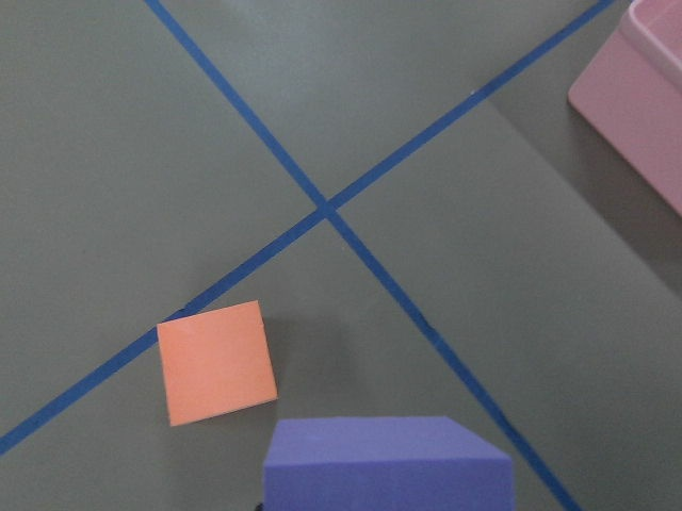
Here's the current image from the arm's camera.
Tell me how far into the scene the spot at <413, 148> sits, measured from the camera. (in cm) roughly 42.7 cm
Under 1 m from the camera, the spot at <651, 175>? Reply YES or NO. YES
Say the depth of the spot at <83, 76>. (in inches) roughly 15.9 in
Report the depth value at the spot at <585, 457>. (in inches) roughly 14.7 in
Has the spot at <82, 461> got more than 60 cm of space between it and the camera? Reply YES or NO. NO
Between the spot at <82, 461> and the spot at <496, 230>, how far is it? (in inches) roughly 13.9 in
